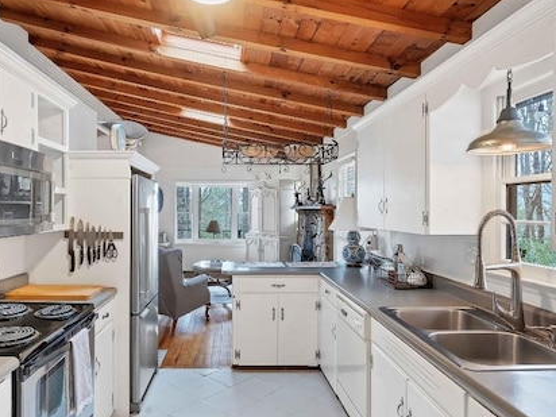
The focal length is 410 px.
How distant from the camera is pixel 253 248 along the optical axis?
7.66 m

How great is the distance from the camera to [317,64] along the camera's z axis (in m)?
3.16

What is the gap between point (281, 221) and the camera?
7436 millimetres

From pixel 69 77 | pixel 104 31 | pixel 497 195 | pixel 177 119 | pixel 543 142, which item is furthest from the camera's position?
pixel 177 119

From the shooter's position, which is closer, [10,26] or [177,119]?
[10,26]

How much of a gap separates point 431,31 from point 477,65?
0.34 m

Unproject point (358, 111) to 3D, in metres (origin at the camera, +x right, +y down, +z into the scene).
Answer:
(0.78, -0.97, 4.18)

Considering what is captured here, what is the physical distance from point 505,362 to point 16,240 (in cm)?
286

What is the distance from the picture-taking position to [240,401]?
3078mm

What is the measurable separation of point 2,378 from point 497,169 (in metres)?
2.70

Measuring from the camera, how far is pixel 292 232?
7.47m

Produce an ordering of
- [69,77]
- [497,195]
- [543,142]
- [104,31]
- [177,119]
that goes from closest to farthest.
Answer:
1. [543,142]
2. [497,195]
3. [104,31]
4. [69,77]
5. [177,119]

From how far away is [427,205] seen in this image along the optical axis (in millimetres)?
2589

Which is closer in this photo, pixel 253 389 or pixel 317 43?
pixel 317 43

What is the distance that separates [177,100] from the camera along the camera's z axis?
16.1 ft

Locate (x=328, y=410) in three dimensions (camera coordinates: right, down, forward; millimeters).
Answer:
(350, 1459, 2992)

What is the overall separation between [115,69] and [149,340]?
2.66 metres

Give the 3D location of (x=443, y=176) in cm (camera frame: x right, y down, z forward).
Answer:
(98, -19, 258)

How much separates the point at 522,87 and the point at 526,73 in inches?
3.1

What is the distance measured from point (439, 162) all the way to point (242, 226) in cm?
564

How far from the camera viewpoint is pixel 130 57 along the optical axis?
3.59 meters

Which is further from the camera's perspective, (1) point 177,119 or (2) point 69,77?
(1) point 177,119

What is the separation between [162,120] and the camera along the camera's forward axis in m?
6.28
